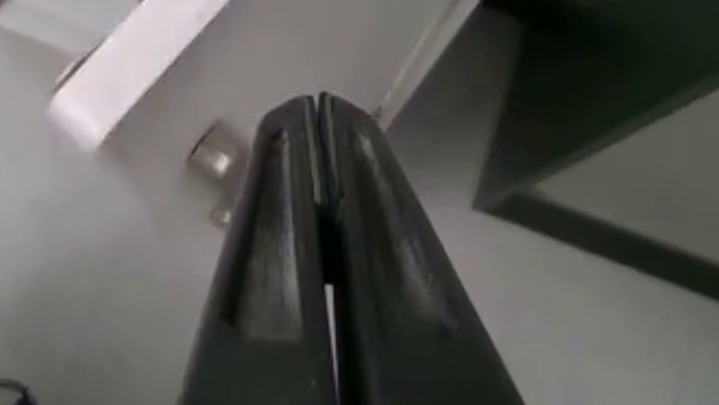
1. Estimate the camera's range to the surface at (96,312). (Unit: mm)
About 944 mm.
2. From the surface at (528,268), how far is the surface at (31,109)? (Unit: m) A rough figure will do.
About 0.72 m.
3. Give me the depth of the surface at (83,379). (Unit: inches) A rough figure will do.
About 37 in.
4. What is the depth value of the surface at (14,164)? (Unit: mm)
About 942 mm.
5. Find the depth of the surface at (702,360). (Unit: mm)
About 1017 mm.
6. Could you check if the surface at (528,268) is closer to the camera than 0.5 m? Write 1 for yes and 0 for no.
0
